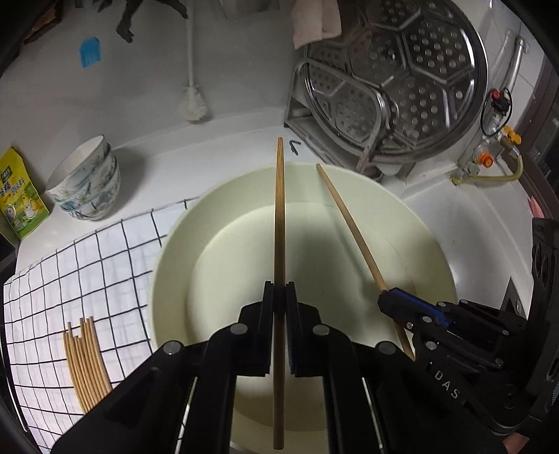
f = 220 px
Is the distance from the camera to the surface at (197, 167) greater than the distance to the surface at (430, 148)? yes
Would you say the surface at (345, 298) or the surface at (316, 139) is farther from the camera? surface at (316, 139)
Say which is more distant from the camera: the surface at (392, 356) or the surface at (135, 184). surface at (135, 184)
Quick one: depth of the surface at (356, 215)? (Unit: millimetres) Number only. 271
